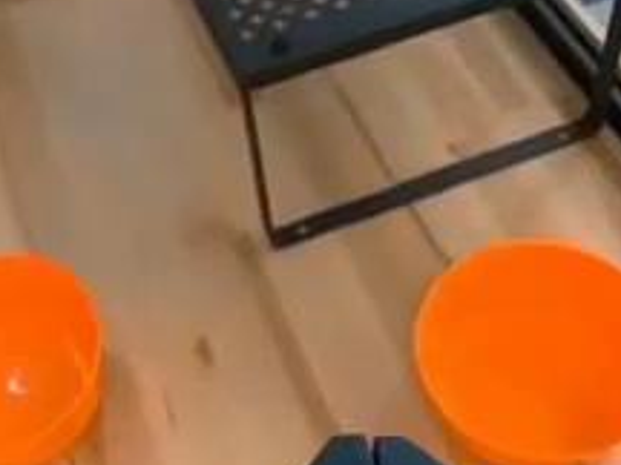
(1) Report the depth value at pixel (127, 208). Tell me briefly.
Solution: Relative to the camera, pixel (127, 208) sits at a depth of 56 cm.
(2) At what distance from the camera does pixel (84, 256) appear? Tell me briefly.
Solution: The distance from the camera to pixel (84, 256) is 54 cm.
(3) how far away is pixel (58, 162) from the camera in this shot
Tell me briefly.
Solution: Pixel (58, 162) appears at a camera distance of 59 cm.
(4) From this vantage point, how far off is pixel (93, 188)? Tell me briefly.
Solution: Looking through the camera, pixel (93, 188) is about 57 cm away.
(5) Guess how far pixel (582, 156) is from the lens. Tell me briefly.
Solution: The distance between the lens and pixel (582, 156) is 57 cm.
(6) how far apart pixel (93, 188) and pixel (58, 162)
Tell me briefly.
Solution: As the crow flies, pixel (93, 188) to pixel (58, 162) is 3 cm.
